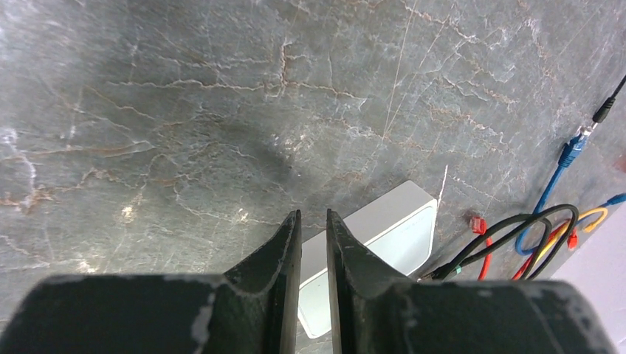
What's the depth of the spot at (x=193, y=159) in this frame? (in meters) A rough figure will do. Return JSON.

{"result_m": 0.12}

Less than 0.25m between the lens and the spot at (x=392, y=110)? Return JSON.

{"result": true}

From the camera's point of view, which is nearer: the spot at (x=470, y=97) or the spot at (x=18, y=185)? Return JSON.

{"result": "spot at (x=18, y=185)"}

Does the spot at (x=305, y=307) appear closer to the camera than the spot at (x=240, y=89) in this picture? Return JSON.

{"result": false}

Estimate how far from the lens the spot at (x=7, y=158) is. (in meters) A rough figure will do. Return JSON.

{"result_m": 0.09}

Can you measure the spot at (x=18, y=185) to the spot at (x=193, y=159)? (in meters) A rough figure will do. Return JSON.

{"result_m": 0.05}

